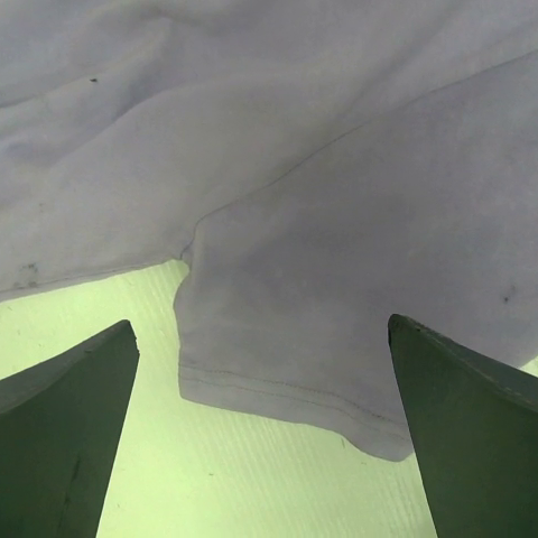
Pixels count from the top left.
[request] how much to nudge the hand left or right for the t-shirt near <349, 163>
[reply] 3.7 centimetres to the right, approximately.
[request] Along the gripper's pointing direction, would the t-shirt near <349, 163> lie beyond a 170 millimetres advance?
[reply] no
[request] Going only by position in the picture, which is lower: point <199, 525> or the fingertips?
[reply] In the picture, point <199, 525> appears lower than the fingertips.
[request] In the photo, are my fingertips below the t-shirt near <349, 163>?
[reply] Yes.
